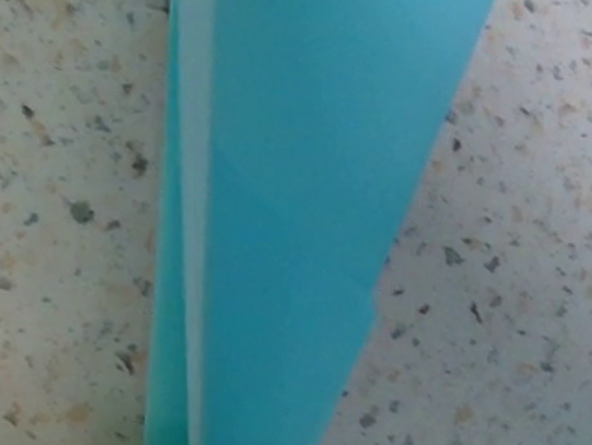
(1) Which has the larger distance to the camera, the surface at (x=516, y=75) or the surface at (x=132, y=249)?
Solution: surface at (x=516, y=75)
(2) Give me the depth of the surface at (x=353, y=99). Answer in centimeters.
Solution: 13.4
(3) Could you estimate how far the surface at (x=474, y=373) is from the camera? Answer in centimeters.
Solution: 14.4
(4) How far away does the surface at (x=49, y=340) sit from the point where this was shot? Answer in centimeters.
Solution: 10.6
